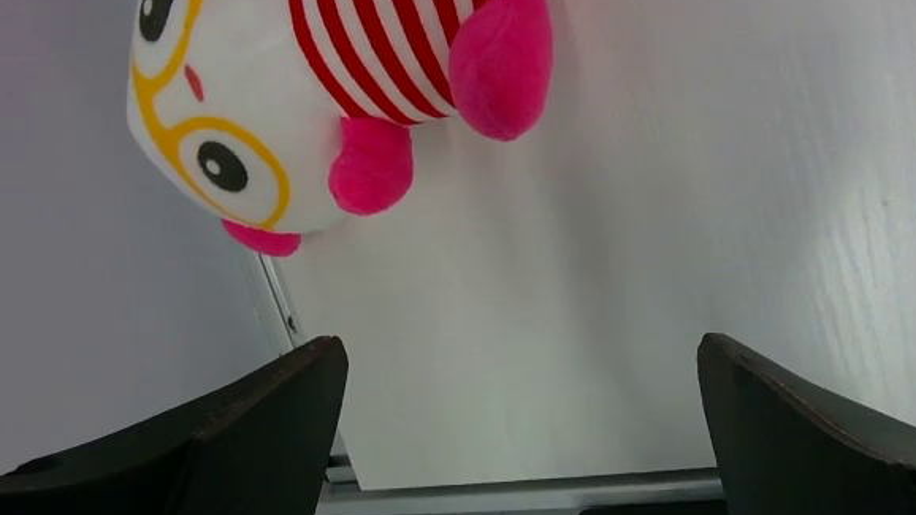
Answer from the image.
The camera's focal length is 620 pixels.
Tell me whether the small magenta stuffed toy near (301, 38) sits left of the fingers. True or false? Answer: True.
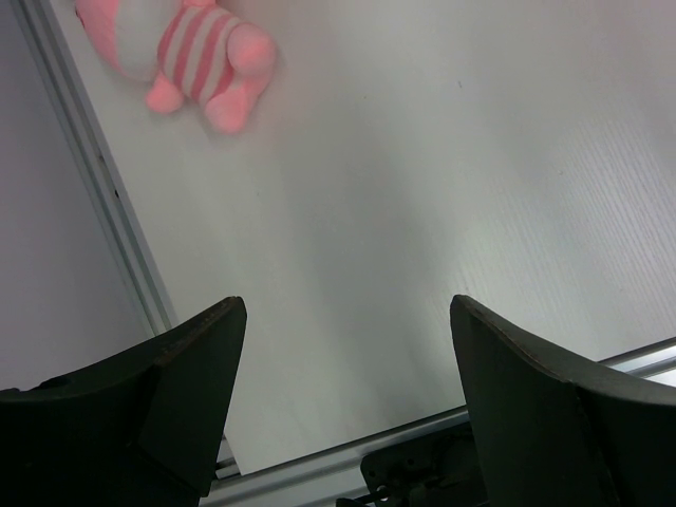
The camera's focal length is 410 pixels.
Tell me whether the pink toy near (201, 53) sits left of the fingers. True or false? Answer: True.
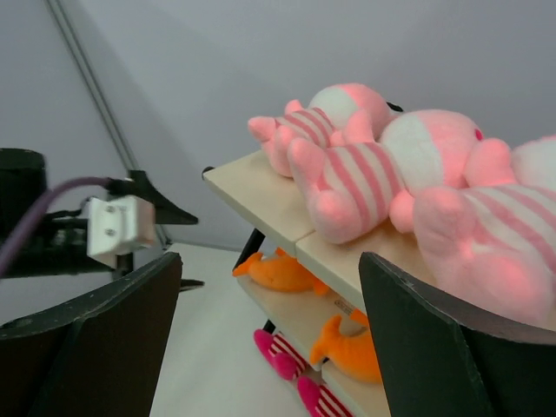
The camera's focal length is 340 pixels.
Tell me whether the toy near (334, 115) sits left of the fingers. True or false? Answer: False.
